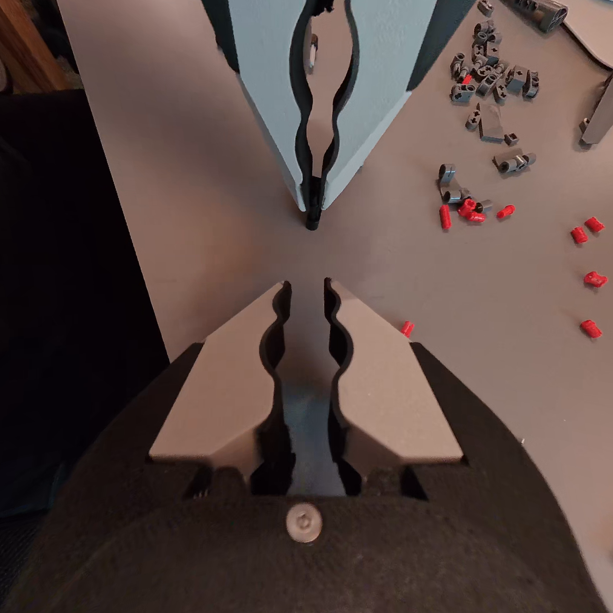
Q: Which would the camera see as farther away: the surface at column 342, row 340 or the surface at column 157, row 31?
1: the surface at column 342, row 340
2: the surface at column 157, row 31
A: 2
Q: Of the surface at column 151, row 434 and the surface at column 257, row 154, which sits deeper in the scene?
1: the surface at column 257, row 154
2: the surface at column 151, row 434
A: 1
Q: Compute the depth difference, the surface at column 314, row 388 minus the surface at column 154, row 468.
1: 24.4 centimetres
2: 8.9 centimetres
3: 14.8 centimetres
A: 2
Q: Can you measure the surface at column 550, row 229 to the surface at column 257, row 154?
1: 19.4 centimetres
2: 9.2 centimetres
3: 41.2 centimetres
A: 1
